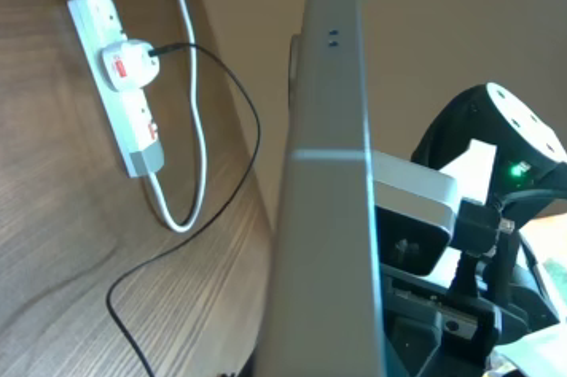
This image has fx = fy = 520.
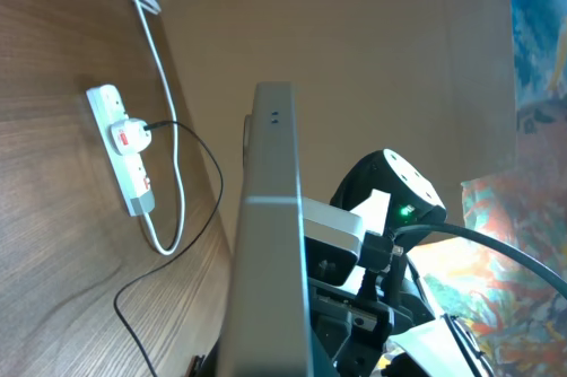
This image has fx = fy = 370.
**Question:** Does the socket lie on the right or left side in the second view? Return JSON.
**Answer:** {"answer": "left"}

